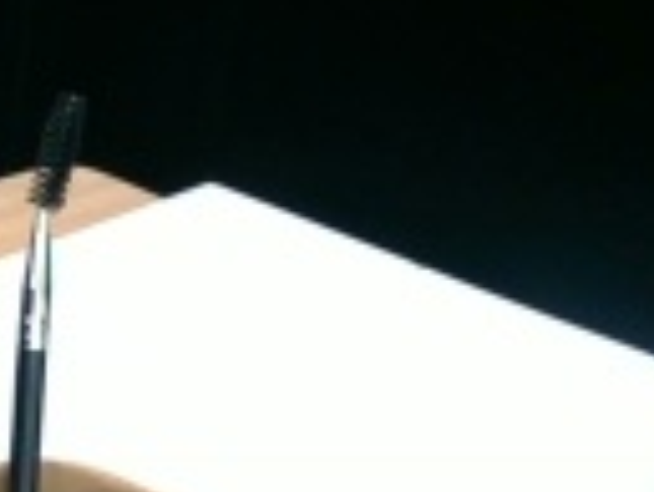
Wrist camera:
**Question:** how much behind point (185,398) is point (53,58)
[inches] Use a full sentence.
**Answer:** The difference in camera distance, point (53,58) minus point (185,398), is 31.2 inches.

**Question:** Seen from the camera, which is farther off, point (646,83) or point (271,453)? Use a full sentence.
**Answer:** Of point (646,83) and point (271,453), the more distant from the viewpoint is point (646,83).

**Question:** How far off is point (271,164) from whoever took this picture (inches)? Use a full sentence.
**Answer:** Seen from the camera, point (271,164) lies at a depth of 41.7 inches.

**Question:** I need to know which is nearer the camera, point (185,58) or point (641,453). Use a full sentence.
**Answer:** When point (185,58) and point (641,453) are compared by distance to the camera, the closer is point (641,453).

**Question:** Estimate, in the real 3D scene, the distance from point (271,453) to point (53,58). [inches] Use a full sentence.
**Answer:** The distance from point (271,453) to point (53,58) is 35.5 inches.

